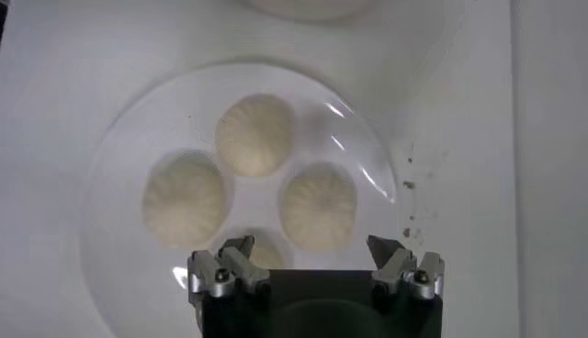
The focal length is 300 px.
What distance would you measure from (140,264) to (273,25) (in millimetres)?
292

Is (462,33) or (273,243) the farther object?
(462,33)

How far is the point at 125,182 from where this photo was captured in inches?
11.56

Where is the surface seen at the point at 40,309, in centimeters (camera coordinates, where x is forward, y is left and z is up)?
(28.2, 24.2, -13.2)

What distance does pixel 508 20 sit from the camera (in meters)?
0.395

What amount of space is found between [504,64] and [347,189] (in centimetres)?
27.1

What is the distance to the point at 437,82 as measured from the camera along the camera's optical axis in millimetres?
370

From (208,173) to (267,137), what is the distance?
0.240ft

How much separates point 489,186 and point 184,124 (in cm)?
36.3

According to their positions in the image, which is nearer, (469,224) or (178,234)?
(178,234)

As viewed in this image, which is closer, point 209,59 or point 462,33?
point 209,59

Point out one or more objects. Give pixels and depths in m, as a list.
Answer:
- steamed baozi [254,135]: 0.322 m

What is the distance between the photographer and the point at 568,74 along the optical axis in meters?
0.339

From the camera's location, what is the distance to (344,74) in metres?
0.351

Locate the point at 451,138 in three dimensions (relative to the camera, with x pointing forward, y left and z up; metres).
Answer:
(0.365, -0.188, 0.039)

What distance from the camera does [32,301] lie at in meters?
0.281

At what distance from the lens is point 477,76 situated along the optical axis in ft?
1.243

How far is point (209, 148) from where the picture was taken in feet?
1.030
